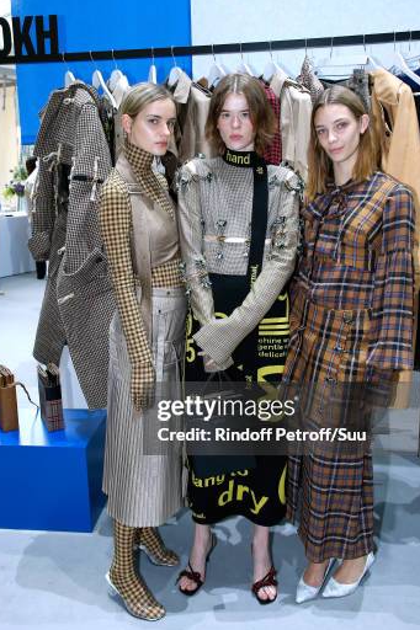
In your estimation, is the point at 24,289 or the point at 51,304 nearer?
the point at 51,304

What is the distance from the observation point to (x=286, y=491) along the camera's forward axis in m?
2.34

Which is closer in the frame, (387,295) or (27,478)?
(387,295)

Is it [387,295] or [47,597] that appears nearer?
[387,295]

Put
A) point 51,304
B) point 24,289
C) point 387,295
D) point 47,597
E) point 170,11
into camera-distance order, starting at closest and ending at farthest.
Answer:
point 387,295, point 47,597, point 51,304, point 170,11, point 24,289

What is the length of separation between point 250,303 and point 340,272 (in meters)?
0.31

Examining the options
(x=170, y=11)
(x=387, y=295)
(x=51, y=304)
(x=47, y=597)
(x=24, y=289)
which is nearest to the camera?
(x=387, y=295)

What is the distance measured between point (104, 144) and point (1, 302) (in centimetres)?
550

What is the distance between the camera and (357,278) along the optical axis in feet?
6.45

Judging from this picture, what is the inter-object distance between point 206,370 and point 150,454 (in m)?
0.36

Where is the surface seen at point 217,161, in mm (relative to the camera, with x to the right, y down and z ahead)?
(26, -529, 2049)

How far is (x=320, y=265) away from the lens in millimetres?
2034

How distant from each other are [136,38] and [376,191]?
2.16m

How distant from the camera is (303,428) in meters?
2.20

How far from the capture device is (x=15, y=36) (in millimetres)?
2865

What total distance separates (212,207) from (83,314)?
911mm

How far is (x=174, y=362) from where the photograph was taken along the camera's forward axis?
213 cm

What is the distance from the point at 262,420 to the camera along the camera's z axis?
2169mm

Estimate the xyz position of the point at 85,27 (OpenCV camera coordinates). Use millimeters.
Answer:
(-718, -1660, 3389)

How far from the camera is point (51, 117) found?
2.52 m

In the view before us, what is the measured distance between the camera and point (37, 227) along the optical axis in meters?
2.68

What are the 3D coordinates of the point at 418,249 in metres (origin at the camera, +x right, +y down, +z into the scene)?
(0.79, -0.25, 2.29)

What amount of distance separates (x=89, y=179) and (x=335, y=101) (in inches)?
40.7
